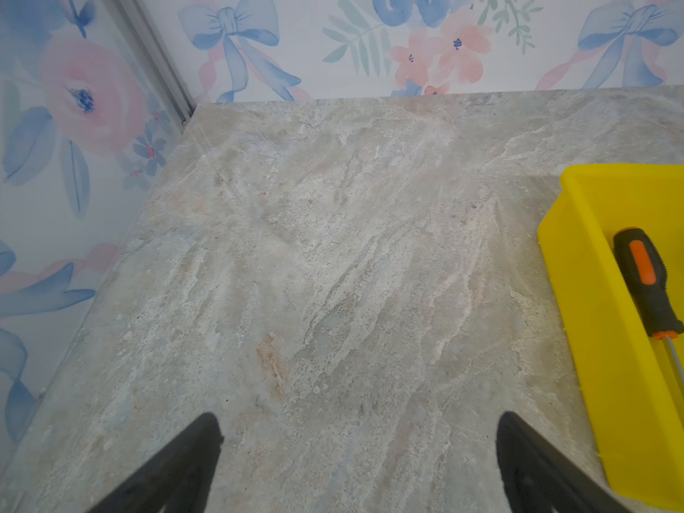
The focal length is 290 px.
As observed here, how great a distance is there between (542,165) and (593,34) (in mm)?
211

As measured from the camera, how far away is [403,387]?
23.9 centimetres

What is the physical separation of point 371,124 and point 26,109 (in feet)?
1.253

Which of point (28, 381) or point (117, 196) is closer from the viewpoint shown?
point (28, 381)

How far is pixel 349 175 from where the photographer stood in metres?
0.377

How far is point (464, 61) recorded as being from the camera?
429mm

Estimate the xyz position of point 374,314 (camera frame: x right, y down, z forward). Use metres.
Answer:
(0.032, 0.053, 0.275)

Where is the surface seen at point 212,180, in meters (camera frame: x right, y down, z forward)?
(-0.171, -0.095, 0.397)

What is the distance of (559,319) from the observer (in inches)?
9.90

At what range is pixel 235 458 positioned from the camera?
0.747 feet

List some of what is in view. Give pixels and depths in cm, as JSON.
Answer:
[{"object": "screwdriver", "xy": [647, 284], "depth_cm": 23.0}, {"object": "bin", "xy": [576, 289], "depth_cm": 22.5}]

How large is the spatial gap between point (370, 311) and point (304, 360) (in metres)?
0.074

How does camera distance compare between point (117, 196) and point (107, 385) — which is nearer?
point (107, 385)

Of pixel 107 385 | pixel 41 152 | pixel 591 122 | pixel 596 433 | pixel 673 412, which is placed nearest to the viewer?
pixel 673 412

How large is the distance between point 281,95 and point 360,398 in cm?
46.3

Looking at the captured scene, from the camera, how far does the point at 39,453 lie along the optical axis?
0.247 meters

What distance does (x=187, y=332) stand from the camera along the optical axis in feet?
0.944

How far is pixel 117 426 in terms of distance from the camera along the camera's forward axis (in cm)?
25.0
